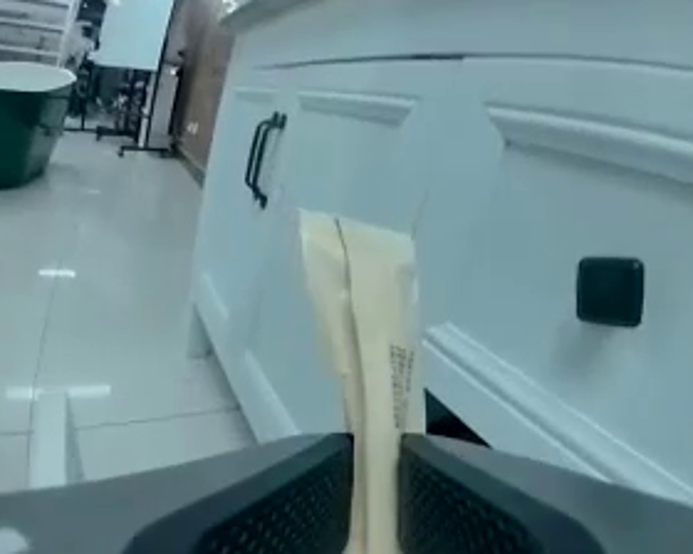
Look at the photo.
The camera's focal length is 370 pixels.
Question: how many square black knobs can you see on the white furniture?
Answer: there's one square black knob.

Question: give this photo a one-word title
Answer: gripping

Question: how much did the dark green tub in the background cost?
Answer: i can't tell its price from a photo.

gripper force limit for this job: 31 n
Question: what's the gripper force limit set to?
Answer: 31 n

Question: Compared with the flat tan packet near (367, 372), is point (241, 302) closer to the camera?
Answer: No

